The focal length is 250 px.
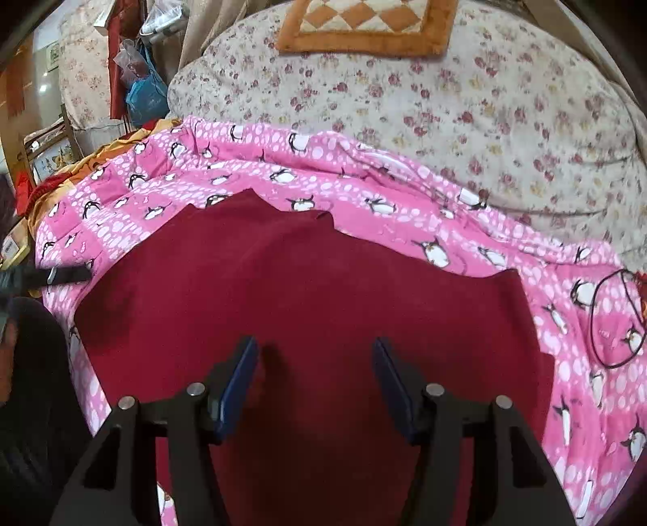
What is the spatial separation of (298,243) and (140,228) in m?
0.248

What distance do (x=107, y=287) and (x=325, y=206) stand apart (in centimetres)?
27.5

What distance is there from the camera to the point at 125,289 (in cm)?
16.6

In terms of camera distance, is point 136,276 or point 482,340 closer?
point 482,340

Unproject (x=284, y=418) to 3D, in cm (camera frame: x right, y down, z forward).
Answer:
(-1.4, 7.2, 11.1)

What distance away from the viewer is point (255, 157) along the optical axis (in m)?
0.485

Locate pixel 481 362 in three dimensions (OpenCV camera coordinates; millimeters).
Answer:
(108, 55, 125)

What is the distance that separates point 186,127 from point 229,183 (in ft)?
1.280

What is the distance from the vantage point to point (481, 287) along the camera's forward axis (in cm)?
16.9

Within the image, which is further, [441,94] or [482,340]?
[441,94]

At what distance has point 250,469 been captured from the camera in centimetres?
9.0

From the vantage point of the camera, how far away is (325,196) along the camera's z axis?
0.363 m

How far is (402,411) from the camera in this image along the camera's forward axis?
7.1 centimetres

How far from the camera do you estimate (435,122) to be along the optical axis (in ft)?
1.112

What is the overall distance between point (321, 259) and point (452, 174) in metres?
0.293

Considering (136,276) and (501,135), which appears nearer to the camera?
(136,276)

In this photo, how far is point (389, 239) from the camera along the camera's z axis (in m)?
0.275

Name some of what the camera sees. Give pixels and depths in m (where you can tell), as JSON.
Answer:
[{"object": "flat dark red cloth", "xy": [307, 283], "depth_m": 0.171}, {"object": "pink penguin blanket", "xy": [404, 227], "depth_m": 0.301}, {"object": "bed", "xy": [506, 104]}]
